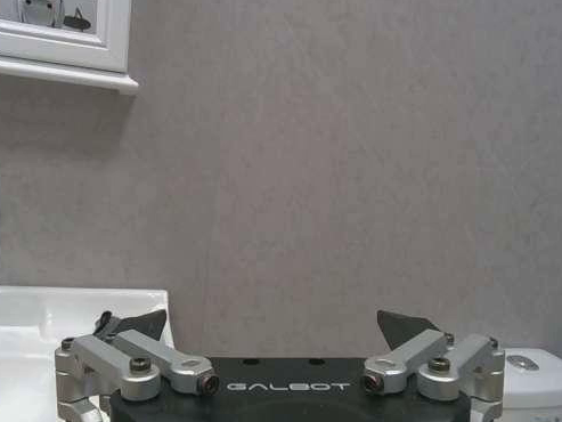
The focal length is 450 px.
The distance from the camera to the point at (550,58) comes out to 41 in.
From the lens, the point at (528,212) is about 43 in away.
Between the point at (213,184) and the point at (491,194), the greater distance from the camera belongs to the point at (491,194).
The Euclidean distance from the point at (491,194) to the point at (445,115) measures 9 in.
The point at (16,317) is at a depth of 29 in.
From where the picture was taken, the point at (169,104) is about 31 in away.
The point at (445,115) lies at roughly 39 in from the camera.
